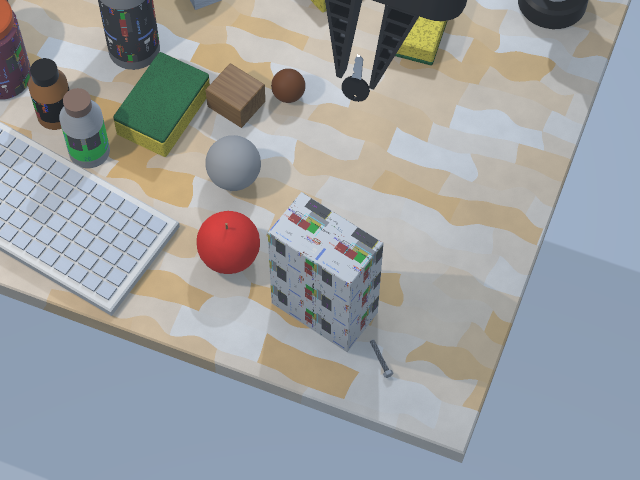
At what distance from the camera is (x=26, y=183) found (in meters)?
1.724

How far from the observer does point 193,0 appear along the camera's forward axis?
6.053 feet

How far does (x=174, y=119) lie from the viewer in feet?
5.712

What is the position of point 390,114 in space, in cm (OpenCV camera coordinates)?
(8.2, -14.6, 178.9)

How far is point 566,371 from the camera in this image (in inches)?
92.49

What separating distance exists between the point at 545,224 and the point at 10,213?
59.5cm

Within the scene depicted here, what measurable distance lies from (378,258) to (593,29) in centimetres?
48.9

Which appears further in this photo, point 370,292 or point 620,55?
point 620,55

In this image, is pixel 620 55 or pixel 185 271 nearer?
pixel 185 271

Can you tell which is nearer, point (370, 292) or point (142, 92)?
point (370, 292)

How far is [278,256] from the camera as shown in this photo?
61.43 inches

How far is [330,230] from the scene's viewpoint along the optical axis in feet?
5.024

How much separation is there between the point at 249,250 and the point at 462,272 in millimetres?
237

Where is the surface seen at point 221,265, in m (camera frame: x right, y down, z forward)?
(-0.106, 0.027, 1.650)

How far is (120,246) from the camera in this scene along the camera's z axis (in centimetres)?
168.7

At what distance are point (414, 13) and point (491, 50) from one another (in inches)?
23.21

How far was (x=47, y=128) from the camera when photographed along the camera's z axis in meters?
1.778
